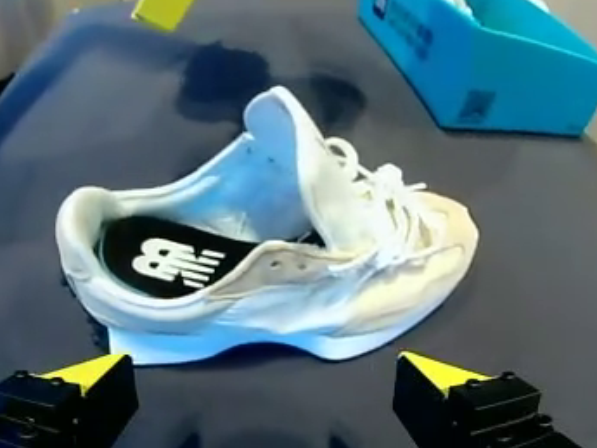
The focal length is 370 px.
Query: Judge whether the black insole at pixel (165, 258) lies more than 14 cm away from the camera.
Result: yes
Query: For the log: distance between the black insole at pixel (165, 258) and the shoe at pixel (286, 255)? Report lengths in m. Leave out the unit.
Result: 0.084
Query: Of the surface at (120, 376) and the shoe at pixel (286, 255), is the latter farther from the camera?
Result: yes
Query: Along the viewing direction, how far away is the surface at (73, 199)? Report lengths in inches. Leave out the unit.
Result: 6.3
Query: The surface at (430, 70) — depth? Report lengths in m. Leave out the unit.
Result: 0.418
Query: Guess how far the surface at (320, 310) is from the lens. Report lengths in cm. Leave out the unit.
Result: 21.0
